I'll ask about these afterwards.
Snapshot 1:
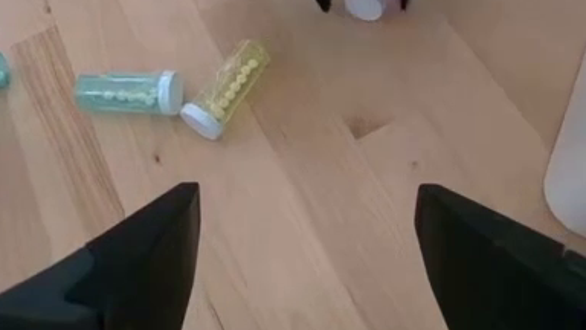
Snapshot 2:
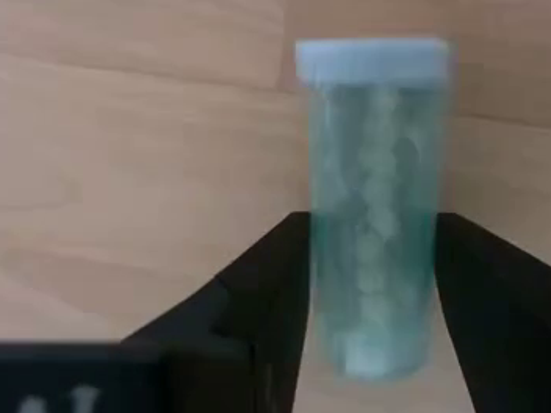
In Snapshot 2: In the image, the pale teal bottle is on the right.
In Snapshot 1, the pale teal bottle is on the left.
